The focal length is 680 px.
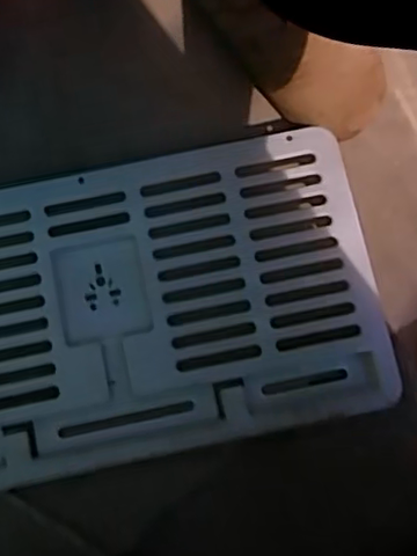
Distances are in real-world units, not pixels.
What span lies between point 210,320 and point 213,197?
100 mm

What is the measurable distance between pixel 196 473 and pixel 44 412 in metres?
0.133

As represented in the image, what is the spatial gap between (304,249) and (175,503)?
22.4 cm

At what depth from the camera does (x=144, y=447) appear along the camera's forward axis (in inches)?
21.20

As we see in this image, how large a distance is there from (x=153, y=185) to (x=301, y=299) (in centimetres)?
15.1

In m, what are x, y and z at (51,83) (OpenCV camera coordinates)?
(-0.139, -0.172, 0.581)

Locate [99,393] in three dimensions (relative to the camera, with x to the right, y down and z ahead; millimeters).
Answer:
(-86, 89, 545)

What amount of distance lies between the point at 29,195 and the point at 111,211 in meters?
0.071

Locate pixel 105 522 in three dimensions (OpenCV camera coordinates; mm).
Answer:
(-79, 183, 540)

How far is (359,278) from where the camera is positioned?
1.883 ft

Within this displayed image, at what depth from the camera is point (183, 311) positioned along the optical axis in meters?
0.558

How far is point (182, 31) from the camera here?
0.603 m

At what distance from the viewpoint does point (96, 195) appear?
1.834 ft

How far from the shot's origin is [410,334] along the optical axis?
59.9 centimetres

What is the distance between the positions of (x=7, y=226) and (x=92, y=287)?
8.6cm

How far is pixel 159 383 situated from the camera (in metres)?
0.550

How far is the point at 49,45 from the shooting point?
0.583m

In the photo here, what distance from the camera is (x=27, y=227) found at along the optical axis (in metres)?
0.549

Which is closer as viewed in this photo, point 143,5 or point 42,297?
point 42,297
